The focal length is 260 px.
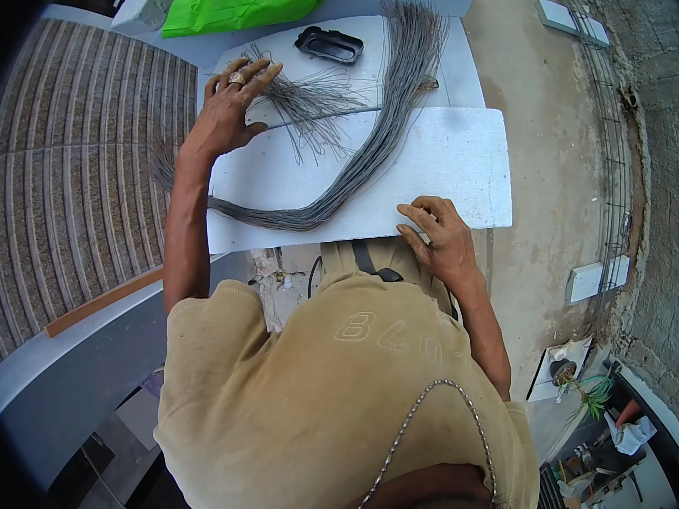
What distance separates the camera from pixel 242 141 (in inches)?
11.68

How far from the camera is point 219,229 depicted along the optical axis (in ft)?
1.455

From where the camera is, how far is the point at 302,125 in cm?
36.9

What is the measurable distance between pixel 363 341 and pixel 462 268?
0.624ft

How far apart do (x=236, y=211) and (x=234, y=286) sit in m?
0.173

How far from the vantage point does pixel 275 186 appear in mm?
401

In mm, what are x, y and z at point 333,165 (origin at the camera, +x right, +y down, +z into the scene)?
(-11, -133, 380)

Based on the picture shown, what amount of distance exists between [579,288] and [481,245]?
30.12 inches

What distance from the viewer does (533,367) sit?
1330 millimetres

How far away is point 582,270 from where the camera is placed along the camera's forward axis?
41.17 inches

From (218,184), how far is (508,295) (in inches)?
57.91

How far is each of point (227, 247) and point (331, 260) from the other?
19.6 cm

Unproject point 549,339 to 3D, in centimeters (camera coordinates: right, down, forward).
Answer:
(137.3, 57.6, 125.4)

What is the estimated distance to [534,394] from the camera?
1.378 meters

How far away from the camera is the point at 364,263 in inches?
16.55

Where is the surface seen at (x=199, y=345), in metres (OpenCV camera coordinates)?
(-0.123, 0.078, 0.195)

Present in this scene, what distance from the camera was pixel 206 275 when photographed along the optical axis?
13.06 inches
